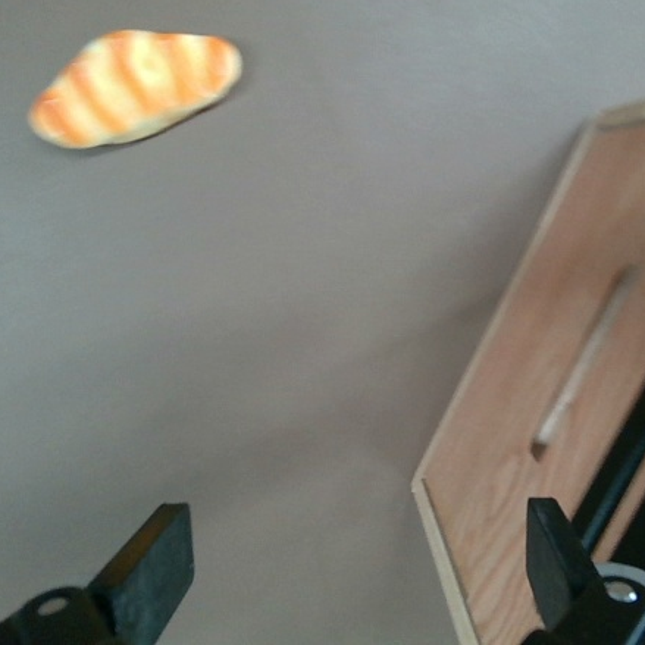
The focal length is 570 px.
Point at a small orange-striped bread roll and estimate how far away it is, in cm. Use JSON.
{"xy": [134, 83], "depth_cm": 35.8}
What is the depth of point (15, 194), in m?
0.391
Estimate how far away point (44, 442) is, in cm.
42.7
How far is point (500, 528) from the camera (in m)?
0.322
